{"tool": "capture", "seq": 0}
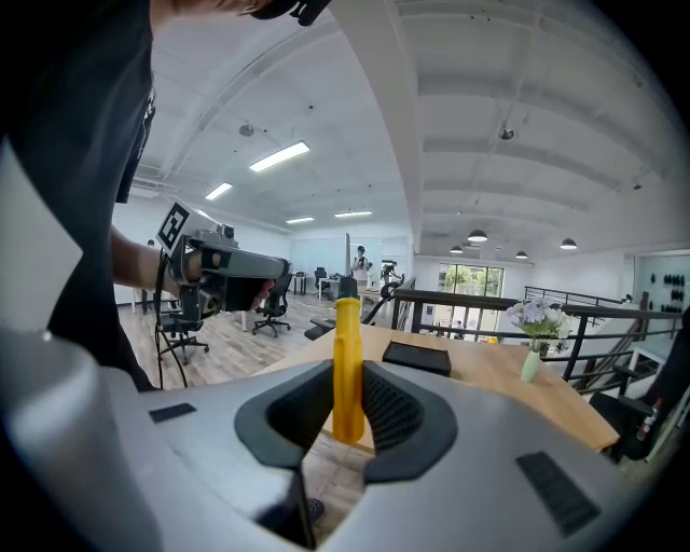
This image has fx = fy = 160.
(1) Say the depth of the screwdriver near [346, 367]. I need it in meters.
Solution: 0.10 m
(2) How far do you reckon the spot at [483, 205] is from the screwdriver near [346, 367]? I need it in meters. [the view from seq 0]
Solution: 6.30 m
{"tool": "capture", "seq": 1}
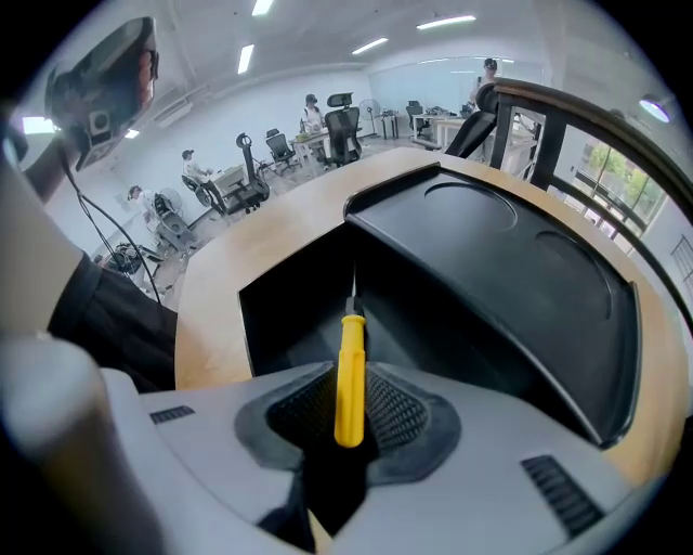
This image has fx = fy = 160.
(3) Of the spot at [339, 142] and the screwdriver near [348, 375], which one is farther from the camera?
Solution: The spot at [339, 142]
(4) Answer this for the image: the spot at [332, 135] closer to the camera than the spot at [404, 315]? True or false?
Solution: False
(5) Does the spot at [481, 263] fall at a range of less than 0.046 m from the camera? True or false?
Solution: False
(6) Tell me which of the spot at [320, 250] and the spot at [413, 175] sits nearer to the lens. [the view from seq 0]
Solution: The spot at [413, 175]
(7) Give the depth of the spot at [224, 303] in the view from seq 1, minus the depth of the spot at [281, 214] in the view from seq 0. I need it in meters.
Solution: -6.04 m
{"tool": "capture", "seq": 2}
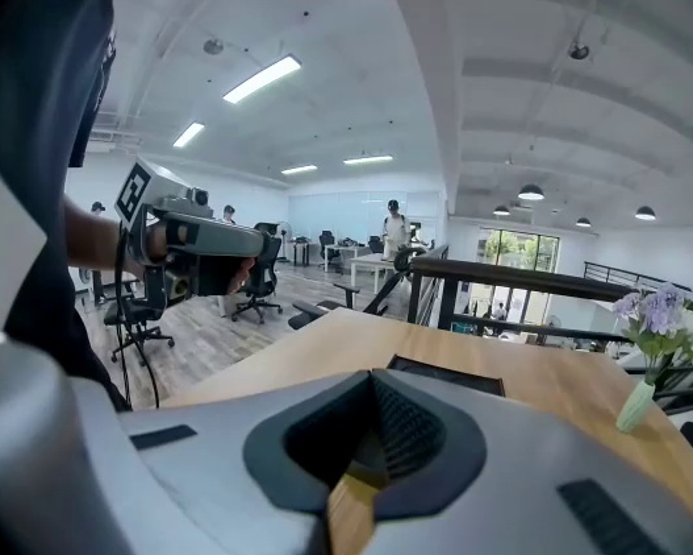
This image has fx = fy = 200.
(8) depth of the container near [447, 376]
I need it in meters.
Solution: 0.36 m
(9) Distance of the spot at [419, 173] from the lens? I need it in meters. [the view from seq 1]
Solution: 0.16 m
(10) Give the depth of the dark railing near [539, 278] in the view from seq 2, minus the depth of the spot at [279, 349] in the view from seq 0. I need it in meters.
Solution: -1.48 m
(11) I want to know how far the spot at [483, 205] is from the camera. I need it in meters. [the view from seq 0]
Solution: 4.01 m
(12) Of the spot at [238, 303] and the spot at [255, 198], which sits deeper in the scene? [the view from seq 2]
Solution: The spot at [255, 198]
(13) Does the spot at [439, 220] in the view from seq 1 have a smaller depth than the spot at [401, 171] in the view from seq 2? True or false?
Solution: True
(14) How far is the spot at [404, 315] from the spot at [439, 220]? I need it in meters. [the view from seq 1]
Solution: 0.09 m
